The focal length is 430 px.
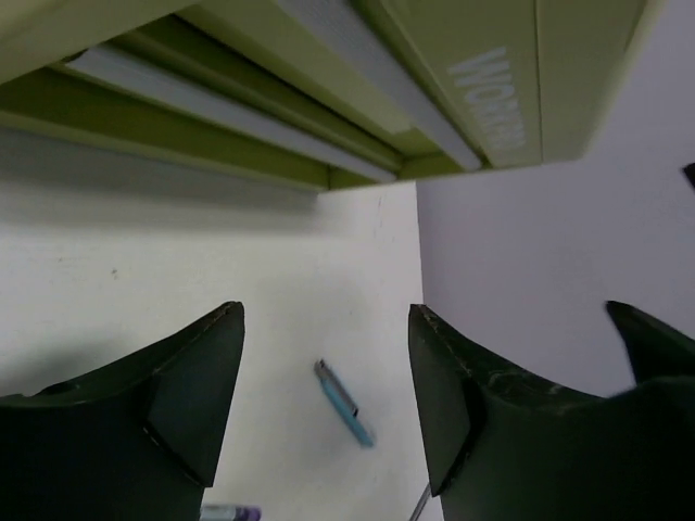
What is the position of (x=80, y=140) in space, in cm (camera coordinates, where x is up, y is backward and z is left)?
(5.0, -16.9, 10.4)

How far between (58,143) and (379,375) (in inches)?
15.21

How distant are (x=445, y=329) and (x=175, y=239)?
159 millimetres

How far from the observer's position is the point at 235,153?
24.1cm

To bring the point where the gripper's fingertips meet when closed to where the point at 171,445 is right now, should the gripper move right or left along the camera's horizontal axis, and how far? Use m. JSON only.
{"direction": "left", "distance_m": 0.029}

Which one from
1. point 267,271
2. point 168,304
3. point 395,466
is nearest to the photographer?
point 168,304

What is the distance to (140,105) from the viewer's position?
0.181 m

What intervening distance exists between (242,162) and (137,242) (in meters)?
0.078

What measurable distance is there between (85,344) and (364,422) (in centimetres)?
31.2

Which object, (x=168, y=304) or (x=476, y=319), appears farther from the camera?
(x=476, y=319)

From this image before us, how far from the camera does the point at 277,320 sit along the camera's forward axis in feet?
0.992

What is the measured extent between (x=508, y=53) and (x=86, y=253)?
174 millimetres

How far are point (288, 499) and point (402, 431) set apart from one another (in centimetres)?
26.9

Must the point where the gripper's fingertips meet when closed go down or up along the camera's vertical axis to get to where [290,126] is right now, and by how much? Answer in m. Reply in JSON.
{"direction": "up", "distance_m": 0.078}

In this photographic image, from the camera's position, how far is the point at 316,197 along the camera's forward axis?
36.4 centimetres

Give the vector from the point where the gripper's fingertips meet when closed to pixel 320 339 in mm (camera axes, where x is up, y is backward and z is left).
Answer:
(-46, -209, 10)

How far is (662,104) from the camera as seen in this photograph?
21.76 inches

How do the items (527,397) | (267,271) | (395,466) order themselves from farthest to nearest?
(395,466)
(267,271)
(527,397)

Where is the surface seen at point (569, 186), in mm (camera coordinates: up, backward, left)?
(112, -606, -330)

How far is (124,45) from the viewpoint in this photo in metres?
0.110

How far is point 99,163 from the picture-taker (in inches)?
7.31

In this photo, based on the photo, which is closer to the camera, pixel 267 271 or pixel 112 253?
pixel 112 253

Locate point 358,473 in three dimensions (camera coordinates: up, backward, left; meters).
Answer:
(-0.205, -0.416, -0.019)

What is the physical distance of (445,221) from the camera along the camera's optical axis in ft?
2.259

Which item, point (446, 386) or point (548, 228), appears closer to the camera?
point (446, 386)

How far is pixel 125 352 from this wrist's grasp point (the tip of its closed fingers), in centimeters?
10.4

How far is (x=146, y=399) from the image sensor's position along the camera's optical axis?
0.251 ft
